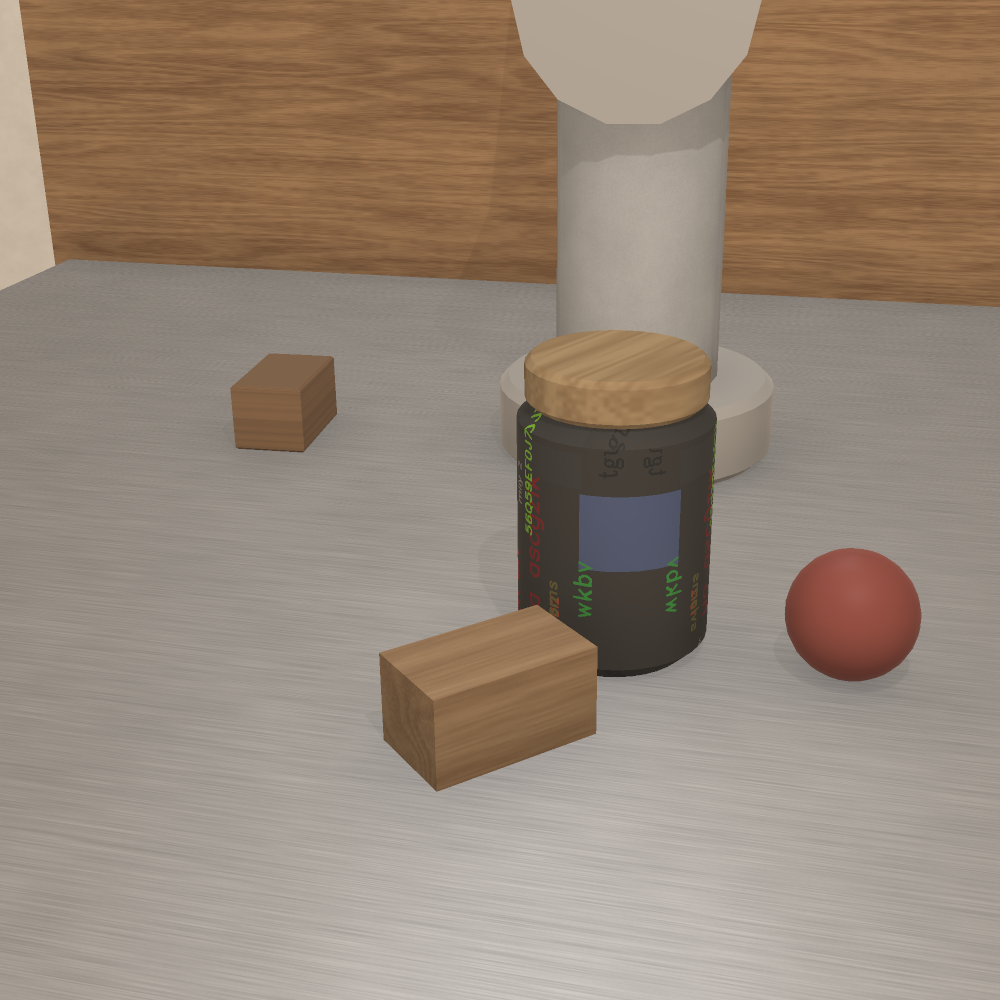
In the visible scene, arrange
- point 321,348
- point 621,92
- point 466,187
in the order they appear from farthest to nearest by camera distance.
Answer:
point 466,187 → point 321,348 → point 621,92

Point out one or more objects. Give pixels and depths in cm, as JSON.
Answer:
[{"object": "block", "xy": [488, 695], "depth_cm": 40.6}]

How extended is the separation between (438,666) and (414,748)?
0.082ft

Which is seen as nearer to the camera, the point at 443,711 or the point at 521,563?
the point at 443,711

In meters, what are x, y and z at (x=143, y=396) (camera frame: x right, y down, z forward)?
(-0.185, -0.054, 0.735)

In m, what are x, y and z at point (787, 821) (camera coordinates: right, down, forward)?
(0.079, 0.089, 0.393)

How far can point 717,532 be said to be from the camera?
570 millimetres

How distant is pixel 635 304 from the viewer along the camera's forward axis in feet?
1.969

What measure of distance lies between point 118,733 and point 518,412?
0.161 metres

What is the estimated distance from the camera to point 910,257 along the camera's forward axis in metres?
0.873

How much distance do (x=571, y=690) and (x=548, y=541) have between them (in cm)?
5.2

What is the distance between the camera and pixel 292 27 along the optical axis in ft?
2.996

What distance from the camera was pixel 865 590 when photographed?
1.440 feet

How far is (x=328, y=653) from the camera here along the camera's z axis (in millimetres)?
483

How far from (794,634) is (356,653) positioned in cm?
14.6

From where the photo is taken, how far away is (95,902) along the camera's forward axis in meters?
0.365

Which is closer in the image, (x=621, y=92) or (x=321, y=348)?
(x=621, y=92)

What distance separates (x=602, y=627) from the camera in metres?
0.452
